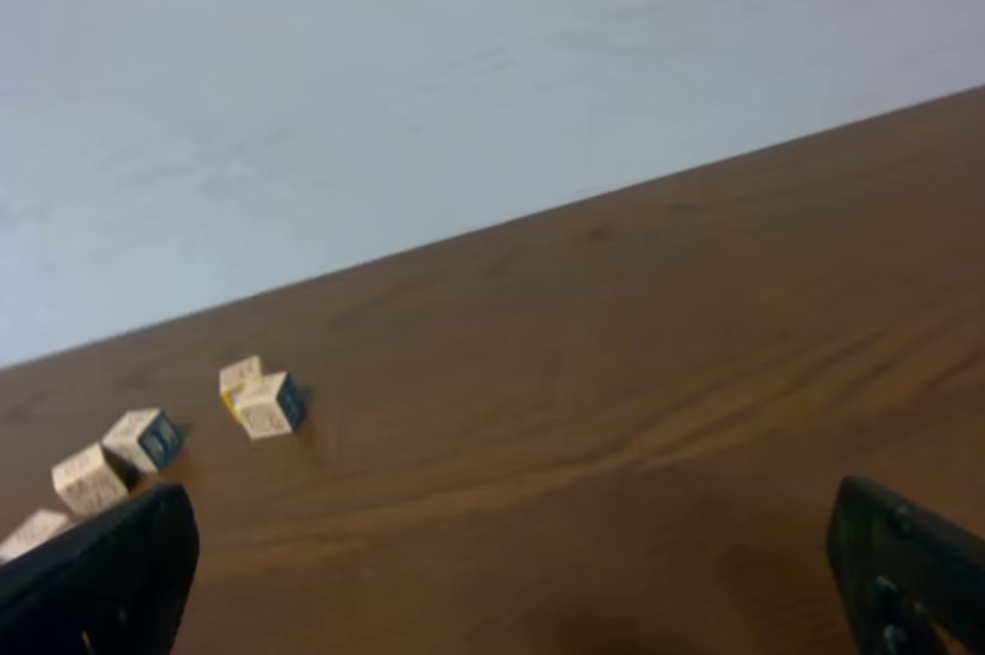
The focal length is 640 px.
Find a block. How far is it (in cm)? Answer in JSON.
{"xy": [143, 438], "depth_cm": 41.4}
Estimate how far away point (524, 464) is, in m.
0.340
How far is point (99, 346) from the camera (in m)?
0.626
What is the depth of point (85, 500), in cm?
39.5
